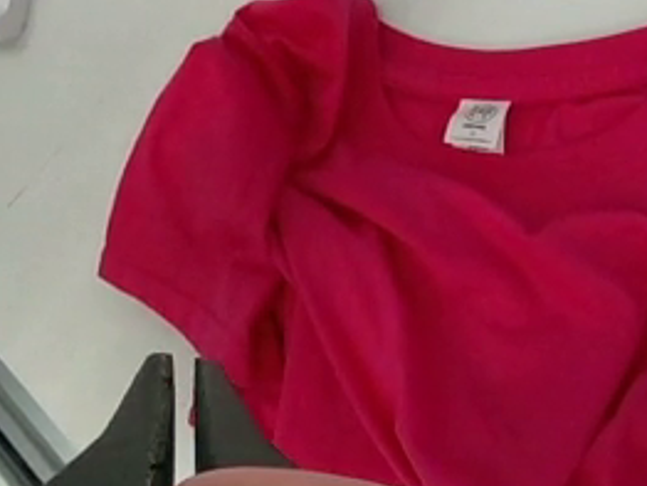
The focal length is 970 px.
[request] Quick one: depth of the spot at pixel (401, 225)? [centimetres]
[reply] About 45.2 cm from the camera.
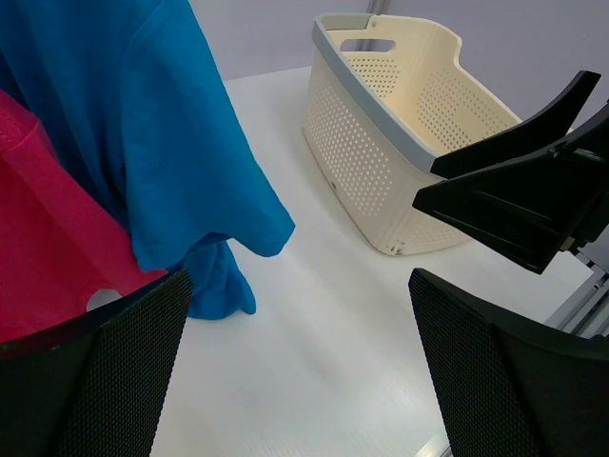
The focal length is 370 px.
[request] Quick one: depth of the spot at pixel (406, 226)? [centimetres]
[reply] About 48.6 cm from the camera.
